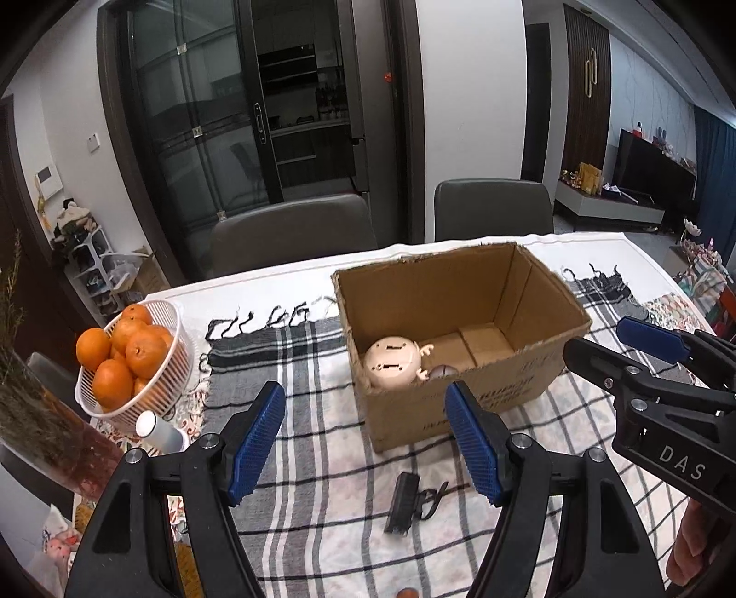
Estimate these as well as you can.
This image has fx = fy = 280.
Of the spot at x=302, y=291 and the spot at x=153, y=255, which has the smaller depth?
spot at x=302, y=291
Tell me how far into the scene the spot at x=497, y=191 sits, measured from the camera. (in centimeters) Number only.
62.2
At what distance from the camera does the spot at x=306, y=441 appear? (in centimeters) Number only.
31.0
From the camera's point of view, which is nearer: the spot at x=490, y=175 or the spot at x=543, y=245?
spot at x=543, y=245
The spot at x=190, y=275 is how far from the camera? (in centimeters) Number only.
158.7
Straight-line distance, the spot at x=190, y=275 to the spot at x=490, y=175? (in centimeters) Number only.
190.8
